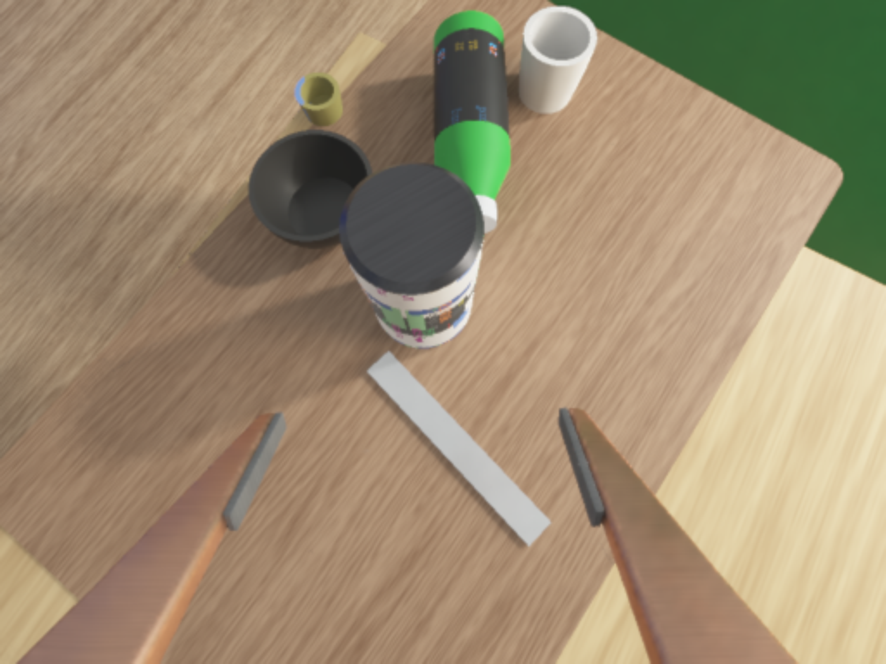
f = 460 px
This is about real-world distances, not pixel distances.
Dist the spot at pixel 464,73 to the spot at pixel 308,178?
13.4 cm
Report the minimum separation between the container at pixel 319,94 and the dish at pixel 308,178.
3.0 cm
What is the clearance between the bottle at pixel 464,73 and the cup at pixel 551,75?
1.1 cm
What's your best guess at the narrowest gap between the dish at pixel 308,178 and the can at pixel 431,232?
2.9 cm
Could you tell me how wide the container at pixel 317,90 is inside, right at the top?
2.5 cm
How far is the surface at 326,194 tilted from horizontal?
0 deg
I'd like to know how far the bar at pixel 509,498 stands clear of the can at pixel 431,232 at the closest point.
0.9 cm
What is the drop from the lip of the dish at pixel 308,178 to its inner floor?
3.4 cm
